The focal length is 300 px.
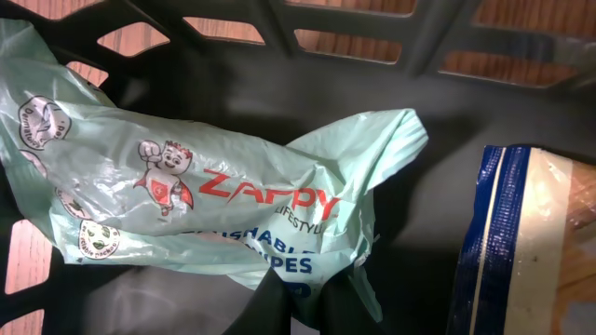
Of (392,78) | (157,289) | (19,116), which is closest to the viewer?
(19,116)

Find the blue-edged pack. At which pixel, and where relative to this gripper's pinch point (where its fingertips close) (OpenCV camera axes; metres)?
(521, 251), offset (0.061, -0.011, -0.015)

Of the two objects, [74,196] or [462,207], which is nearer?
[74,196]

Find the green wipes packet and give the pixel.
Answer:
(214,195)

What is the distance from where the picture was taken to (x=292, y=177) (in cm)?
7.7

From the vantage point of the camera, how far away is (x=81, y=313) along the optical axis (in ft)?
0.39

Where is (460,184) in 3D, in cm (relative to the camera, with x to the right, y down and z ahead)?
(5.2, 0.5, 9.8)

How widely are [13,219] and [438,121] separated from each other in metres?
0.14

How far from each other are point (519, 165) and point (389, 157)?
4.1 centimetres

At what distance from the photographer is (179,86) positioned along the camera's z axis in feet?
0.36

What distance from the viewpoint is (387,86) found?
97 mm

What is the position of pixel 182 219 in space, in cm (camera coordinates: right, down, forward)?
(-3.0, 1.3, 7.5)

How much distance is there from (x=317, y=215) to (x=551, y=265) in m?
0.06

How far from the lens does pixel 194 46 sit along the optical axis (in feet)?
0.33

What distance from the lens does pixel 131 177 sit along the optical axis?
73 millimetres

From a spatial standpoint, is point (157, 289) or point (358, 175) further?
point (157, 289)

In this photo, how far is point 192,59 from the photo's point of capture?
0.346 feet

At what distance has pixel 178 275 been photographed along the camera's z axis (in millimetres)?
119

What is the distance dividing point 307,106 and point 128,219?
0.06 metres
